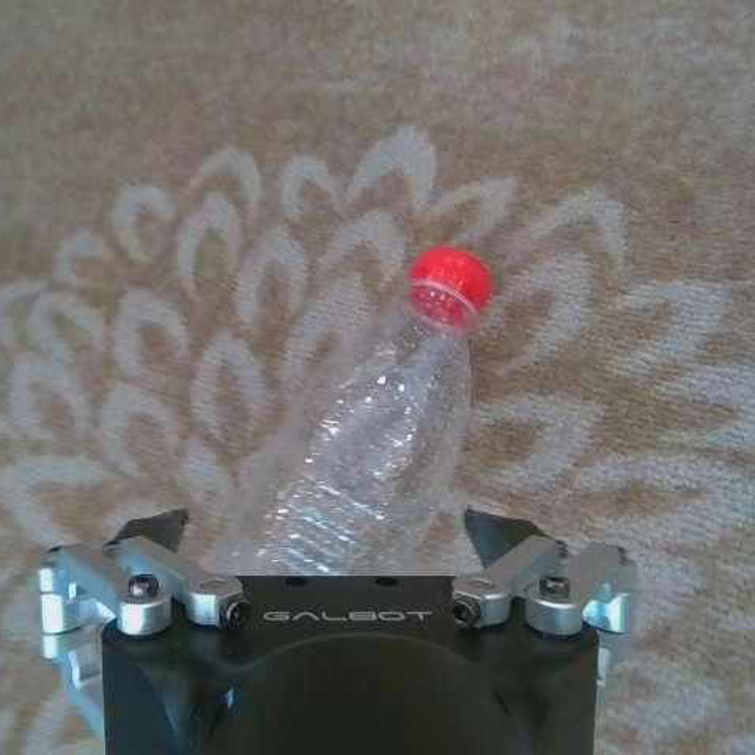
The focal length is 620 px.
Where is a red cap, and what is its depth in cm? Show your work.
Position in the image: (455, 268)
Edge pixels: (419, 256), (491, 289)
Size in pixels = √((491 − 419)² + (289 − 256)²) = 79 px
Actual size ≈ 3.1 cm
Distance from the camera = focal length × actual size / size in pixels = 620 × 3.1 / 79 = 24.3 cm
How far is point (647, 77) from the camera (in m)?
0.294
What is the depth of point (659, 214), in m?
0.266
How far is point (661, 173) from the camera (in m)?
0.273
